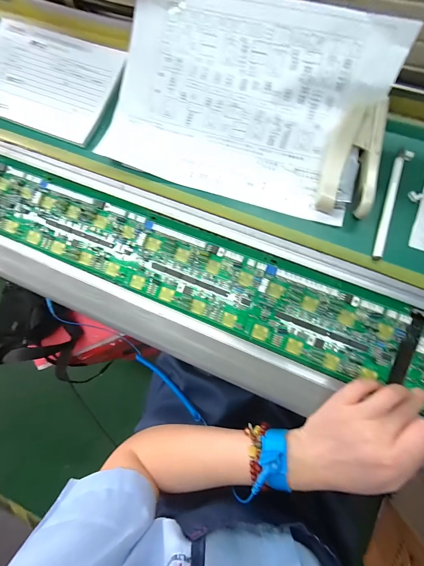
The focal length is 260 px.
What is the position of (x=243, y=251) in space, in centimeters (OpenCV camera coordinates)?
(3.6, -3.6, 29.9)

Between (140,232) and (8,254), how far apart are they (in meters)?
0.169

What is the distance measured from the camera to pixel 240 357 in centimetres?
28.5

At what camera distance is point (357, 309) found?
0.915 feet

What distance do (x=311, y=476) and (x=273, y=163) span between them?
32.5cm

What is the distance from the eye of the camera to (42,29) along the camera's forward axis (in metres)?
0.357

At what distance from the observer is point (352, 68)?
0.869 ft

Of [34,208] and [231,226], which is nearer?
[231,226]

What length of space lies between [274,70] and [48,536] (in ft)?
1.579

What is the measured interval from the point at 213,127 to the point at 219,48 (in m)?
0.080

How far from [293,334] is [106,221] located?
0.262 meters

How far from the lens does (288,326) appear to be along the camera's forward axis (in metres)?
0.286

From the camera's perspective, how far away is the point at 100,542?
0.194m

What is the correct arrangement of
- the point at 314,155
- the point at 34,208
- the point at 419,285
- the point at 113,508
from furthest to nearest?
the point at 34,208 → the point at 314,155 → the point at 419,285 → the point at 113,508

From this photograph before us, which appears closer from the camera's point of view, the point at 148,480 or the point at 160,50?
the point at 148,480

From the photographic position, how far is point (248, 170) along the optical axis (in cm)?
29.9

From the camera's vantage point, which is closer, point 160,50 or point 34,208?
point 160,50

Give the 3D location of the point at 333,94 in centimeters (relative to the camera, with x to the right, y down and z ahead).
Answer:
(13.3, -20.5, 28.3)

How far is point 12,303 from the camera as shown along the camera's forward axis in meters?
0.530

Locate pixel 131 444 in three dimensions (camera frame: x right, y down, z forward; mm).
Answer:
(-95, 192, 307)

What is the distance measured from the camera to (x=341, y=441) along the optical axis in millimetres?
230

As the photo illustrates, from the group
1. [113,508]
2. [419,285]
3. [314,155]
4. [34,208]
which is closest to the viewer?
[113,508]

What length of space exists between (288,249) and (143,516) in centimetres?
29.4
